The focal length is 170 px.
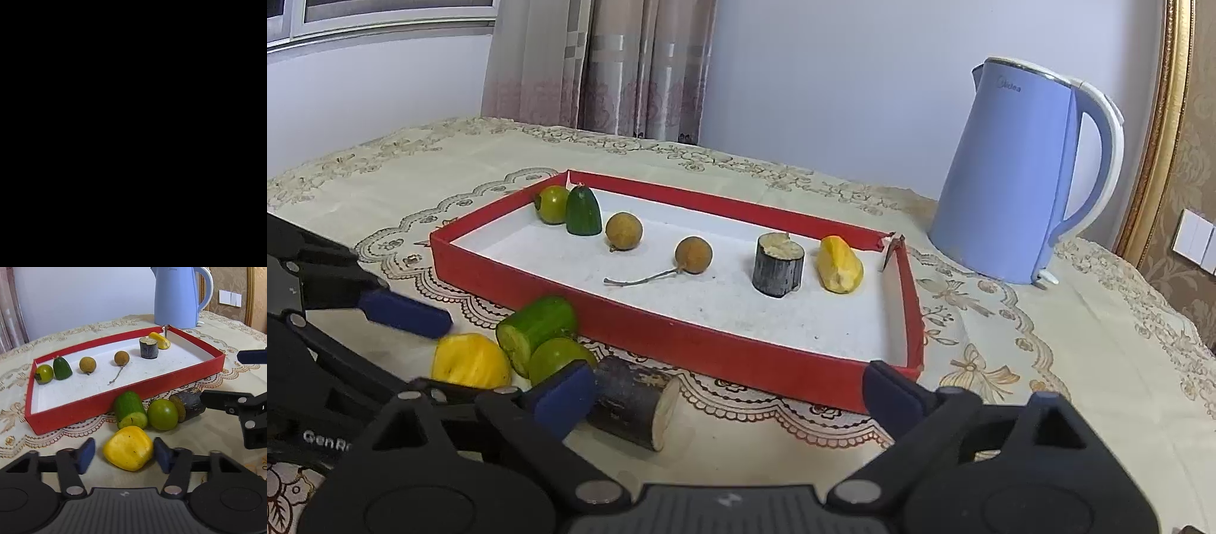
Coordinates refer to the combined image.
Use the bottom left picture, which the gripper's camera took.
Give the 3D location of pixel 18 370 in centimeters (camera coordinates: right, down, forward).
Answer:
(-28.1, -7.4, 33.5)

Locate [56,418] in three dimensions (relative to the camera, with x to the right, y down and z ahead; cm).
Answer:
(-8.9, 2.0, 17.9)

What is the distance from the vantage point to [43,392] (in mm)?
253

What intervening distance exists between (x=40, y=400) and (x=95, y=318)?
42.41 inches

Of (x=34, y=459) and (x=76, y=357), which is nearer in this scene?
(x=34, y=459)

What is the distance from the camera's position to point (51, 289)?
0.911 m

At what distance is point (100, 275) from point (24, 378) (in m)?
1.029

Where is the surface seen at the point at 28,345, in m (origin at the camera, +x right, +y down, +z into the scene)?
(-0.360, -0.189, 0.471)

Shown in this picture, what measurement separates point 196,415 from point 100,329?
1.463 ft

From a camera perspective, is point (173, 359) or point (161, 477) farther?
point (173, 359)

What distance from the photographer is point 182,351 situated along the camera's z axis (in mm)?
340

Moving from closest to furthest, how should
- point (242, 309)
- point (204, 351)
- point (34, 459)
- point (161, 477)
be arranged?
point (34, 459)
point (161, 477)
point (204, 351)
point (242, 309)

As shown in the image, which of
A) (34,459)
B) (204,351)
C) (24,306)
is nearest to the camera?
(34,459)

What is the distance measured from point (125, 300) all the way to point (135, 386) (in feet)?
3.662

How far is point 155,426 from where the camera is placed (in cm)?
17.8

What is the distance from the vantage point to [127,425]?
17.4cm

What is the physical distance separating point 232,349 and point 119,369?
30.2cm

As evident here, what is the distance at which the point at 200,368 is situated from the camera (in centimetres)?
23.4

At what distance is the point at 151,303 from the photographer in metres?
1.104

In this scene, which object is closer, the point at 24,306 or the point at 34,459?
the point at 34,459

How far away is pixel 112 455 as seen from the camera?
14.1cm

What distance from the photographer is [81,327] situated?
559mm

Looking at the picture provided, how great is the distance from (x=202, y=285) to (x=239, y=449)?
1.006 meters
